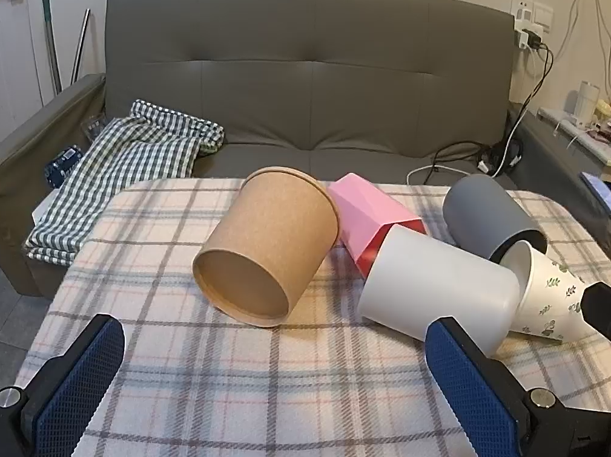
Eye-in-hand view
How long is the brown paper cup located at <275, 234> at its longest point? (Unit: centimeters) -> about 11.7 centimetres
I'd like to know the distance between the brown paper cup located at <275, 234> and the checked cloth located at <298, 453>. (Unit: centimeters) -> about 13.5 centimetres
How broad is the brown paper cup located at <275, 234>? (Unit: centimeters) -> about 7.2 centimetres
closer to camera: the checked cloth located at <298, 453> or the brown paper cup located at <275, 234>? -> the checked cloth
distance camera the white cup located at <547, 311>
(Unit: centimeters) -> about 20.9 centimetres
